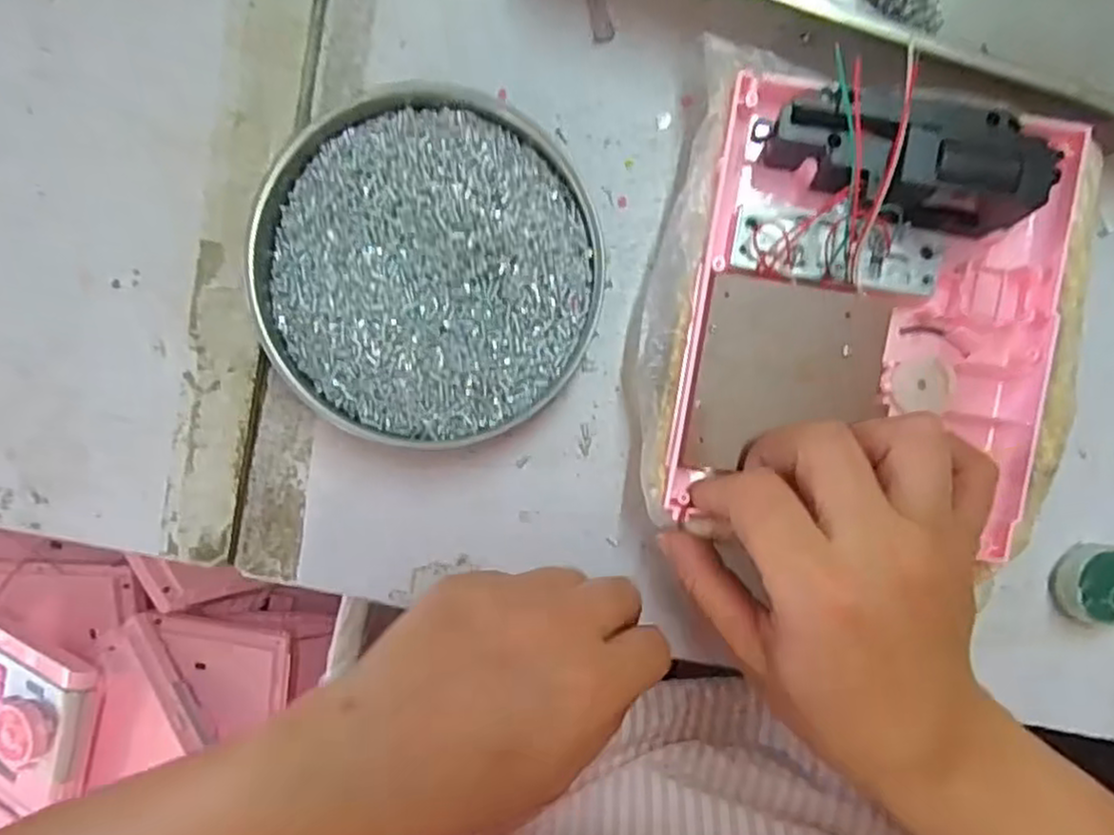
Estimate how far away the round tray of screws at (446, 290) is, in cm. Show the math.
Edges: (423, 84), (423, 449)
True span ≈ 14.9 cm
Apparent span = 449 - 84 = 365 px
Focal length ≈ 730 px
Depth = focal length * true span / apparent span = 730 * 14.9 / 365 = 29.8 cm
